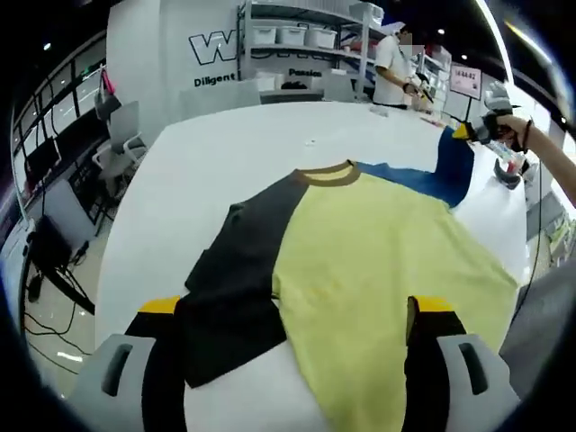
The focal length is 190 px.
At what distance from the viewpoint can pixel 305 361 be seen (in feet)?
0.42

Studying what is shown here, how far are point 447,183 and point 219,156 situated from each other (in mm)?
531

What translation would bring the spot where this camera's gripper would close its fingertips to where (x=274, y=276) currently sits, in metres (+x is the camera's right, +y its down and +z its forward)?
(-0.015, 0.012, 0.064)

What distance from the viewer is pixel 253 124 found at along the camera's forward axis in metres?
0.58

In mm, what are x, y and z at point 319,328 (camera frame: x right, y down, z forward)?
(24, 102, 149)

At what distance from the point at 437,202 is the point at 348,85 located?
7.695ft

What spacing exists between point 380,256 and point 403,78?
1561mm

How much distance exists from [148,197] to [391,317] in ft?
1.41

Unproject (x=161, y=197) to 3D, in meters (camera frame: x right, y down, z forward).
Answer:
(-0.244, -0.034, 0.296)

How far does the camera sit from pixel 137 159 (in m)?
1.27

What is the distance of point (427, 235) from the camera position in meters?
0.23

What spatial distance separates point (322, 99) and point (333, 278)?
2.26 m

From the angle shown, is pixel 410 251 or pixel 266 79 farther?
pixel 266 79

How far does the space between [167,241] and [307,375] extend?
23.5 cm

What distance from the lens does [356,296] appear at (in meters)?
0.17

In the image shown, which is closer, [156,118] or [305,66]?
[156,118]

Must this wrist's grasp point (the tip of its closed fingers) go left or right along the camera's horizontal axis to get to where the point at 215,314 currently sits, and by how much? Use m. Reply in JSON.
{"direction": "left", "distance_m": 0.071}

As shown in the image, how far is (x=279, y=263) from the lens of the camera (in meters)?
0.20

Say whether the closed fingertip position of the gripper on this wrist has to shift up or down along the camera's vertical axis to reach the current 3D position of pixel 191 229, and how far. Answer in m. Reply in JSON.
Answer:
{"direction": "up", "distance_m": 0.032}

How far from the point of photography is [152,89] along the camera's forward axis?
53.81 inches

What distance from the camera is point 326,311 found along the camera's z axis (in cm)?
16.1

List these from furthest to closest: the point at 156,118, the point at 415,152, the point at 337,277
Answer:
the point at 156,118
the point at 415,152
the point at 337,277

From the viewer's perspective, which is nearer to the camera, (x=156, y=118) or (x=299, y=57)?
(x=156, y=118)

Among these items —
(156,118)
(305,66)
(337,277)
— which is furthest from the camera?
(305,66)

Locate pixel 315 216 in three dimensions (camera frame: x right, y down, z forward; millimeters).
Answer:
(31, 1, 256)

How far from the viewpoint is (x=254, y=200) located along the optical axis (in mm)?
280

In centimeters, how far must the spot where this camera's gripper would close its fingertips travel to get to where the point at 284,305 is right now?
5.4
